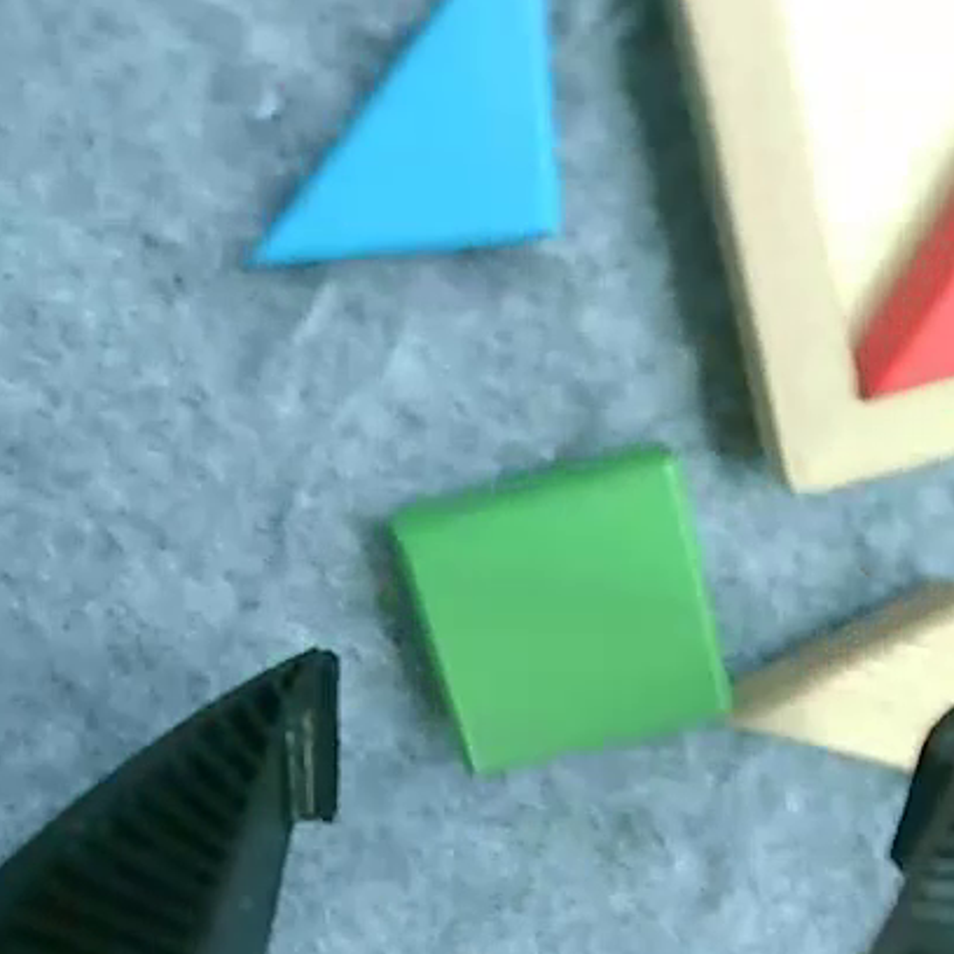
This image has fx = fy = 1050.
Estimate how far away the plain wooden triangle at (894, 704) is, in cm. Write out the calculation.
Actual size ≈ 2.3 cm
Edge pixels: (890, 767), (904, 592)
Size in the image = √((904 − 890)² + (767 − 592)²) = 176 px
Distance = focal length × actual size / size in the image = 1050 × 2.3 / 176 = 13.7 cm
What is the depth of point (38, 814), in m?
0.150
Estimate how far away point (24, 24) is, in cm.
11.9
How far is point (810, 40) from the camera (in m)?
0.118
